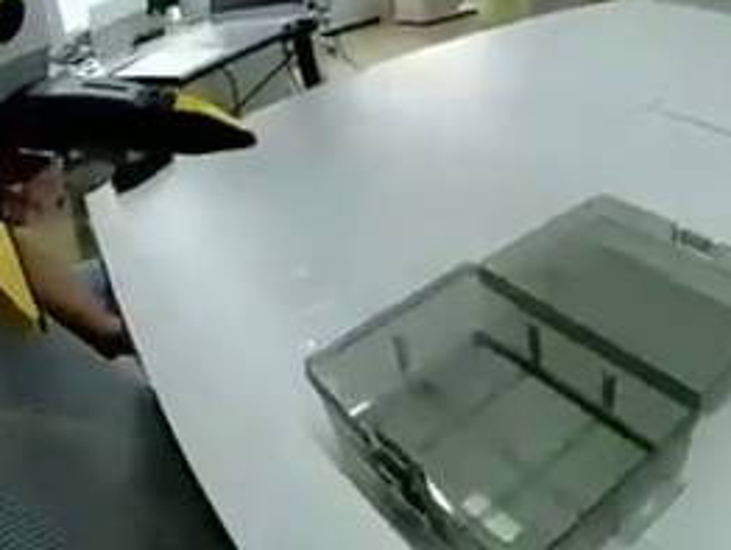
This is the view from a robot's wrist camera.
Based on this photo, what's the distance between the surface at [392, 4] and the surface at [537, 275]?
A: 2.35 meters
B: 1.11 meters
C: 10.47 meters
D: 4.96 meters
D
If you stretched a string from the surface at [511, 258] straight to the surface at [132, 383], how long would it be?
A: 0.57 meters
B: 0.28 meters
B
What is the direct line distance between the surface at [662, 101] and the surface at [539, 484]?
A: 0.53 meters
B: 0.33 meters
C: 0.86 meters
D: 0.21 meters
A
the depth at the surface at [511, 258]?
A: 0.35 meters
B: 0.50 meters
A
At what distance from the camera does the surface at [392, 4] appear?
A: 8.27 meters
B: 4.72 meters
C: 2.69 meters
B
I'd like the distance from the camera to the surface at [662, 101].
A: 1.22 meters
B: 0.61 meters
B
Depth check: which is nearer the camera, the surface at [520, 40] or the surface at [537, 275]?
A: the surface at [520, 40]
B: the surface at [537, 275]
B
